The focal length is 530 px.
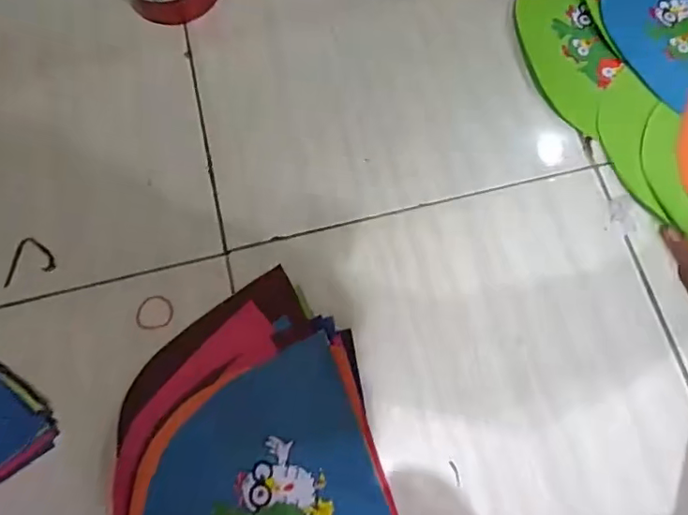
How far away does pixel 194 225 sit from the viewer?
1.780 ft

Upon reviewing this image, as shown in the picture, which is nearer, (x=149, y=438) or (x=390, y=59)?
(x=149, y=438)

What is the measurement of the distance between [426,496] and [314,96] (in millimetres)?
411

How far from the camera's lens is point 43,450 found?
50.1 centimetres

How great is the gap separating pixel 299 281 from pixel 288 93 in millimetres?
215

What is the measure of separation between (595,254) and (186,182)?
0.429m

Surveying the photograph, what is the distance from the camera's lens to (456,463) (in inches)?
19.54

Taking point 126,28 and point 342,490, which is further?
point 126,28

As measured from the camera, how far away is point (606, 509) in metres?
0.489

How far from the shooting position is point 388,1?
0.597m

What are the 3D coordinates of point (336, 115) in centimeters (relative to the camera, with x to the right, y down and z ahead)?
(-0.8, -15.9, 57.1)

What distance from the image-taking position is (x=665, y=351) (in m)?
0.521

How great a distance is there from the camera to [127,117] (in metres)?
0.566

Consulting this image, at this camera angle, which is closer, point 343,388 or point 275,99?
point 343,388

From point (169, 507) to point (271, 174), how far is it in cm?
31.6

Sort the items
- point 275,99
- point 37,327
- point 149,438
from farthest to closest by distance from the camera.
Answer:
point 275,99, point 37,327, point 149,438

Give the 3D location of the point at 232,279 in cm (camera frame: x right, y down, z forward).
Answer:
(-11.0, 1.9, 53.3)

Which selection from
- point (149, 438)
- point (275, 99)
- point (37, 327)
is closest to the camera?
point (149, 438)

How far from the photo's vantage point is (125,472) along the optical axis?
459 mm

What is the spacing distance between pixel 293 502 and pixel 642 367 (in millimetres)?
348

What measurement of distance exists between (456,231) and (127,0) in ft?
1.488

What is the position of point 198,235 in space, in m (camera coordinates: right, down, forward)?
(-0.149, -0.025, 0.541)

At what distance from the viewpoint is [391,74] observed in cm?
58.5
